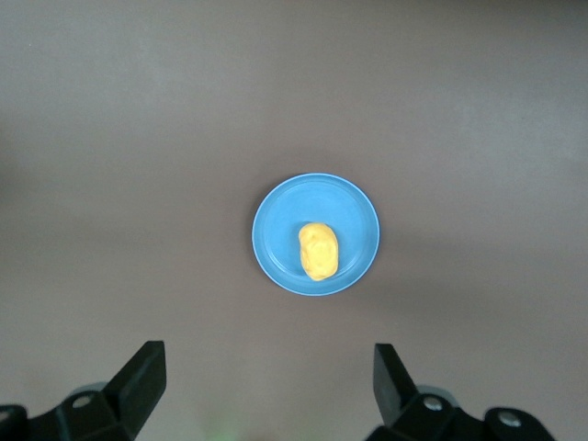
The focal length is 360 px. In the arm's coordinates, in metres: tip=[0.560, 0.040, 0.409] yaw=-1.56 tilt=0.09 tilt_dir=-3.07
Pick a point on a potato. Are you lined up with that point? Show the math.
Potato: at (318, 250)
Spot straight below the gripper: (285, 208)
Offset right in the picture ≈ 0.048 m
Offset up in the picture ≈ -0.058 m
Picture right, in the arm's axes = (cos(yaw), sin(yaw)) = (cos(-1.56), sin(-1.56)) = (0.011, -1.000)
Picture up, in the arm's axes = (-sin(yaw), cos(yaw)) = (1.000, 0.011)
Move = offset right × picture right + offset up × picture up = 0.048 × (0.011, -1.000) + (-0.058) × (1.000, 0.011) = (-0.057, -0.049) m
New position = tip + move = (0.560, 0.040) + (-0.057, -0.049) = (0.503, -0.009) m
Distance to move = √((-0.057)² + (-0.049)²) = 0.075 m
Lined up (within 0.02 m)? 0.075 ≥ 0.02, so no
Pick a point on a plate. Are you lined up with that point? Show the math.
Plate: at (276, 215)
Spot straight below the gripper: (285, 208)
Offset right in the picture ≈ -0.014 m
Offset up in the picture ≈ -0.011 m
Picture right, in the arm's axes = (cos(yaw), sin(yaw)) = (cos(-1.56), sin(-1.56)) = (0.011, -1.000)
Picture up, in the arm's axes = (-sin(yaw), cos(yaw)) = (1.000, 0.011)
Move = offset right × picture right + offset up × picture up = -0.014 × (0.011, -1.000) + (-0.011) × (1.000, 0.011) = (-0.011, 0.014) m
New position = tip + move = (0.560, 0.040) + (-0.011, 0.014) = (0.549, 0.054) m
Distance to move = √((-0.011)² + 0.014²) = 0.018 m
Lined up (within 0.02 m)? 0.018 < 0.02, so yes
